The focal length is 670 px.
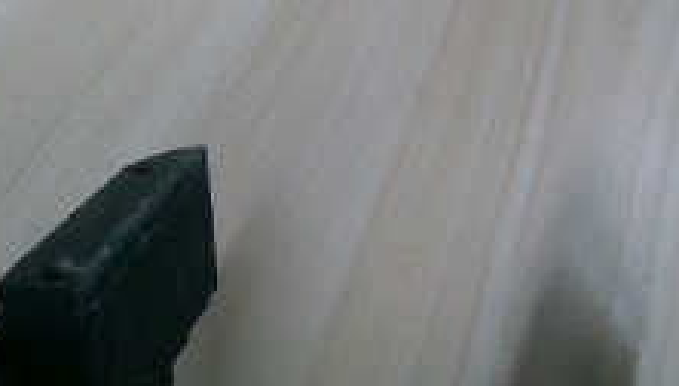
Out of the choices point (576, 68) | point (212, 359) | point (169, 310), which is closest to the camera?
point (169, 310)

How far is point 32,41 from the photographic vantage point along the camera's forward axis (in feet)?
0.421

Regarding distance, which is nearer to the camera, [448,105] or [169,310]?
[169,310]

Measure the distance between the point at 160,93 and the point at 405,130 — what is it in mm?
46

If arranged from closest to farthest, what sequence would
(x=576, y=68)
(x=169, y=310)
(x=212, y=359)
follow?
(x=169, y=310) < (x=212, y=359) < (x=576, y=68)

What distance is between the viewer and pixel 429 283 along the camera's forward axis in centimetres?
11.7

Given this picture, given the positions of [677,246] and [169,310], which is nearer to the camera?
[169,310]

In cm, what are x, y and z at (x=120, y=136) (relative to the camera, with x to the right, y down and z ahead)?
(-3.9, -1.0, 12.3)

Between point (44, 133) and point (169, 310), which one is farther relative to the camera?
point (44, 133)

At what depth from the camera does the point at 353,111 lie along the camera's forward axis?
5.03 inches

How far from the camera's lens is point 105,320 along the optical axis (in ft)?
0.222

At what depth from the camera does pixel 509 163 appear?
0.414ft

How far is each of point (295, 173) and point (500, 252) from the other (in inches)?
1.58

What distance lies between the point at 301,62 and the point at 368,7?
0.064 feet

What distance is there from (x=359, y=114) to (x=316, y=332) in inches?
1.63

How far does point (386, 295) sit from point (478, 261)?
1.8 cm

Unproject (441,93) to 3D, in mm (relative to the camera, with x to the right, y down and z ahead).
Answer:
(21, -20, 130)

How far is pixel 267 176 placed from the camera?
0.401 feet

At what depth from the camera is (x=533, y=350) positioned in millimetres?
114

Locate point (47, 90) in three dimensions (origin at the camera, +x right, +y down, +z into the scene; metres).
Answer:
(-0.052, -0.019, 0.125)

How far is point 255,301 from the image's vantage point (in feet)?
0.376

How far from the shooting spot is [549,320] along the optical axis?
0.381ft
